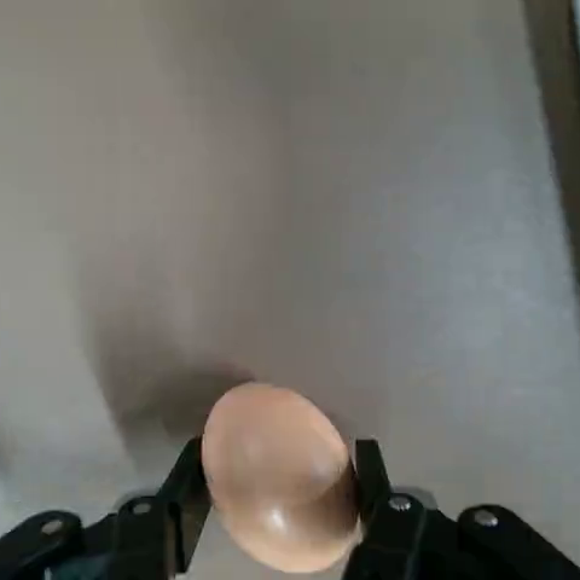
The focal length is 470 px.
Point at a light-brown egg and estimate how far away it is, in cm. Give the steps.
Location: (277, 475)
Endpoints: (207, 491), (351, 465)
Apparent size = sqrt((351 - 207)^2 + (491 - 465)^2) = 146 px
True size ≈ 4.1 cm
Depth = focal length * true size / apparent size = 470 * 4.1 / 146 = 13.2 cm
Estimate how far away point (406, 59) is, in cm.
16.1
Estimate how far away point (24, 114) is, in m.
0.131
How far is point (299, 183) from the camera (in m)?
0.155
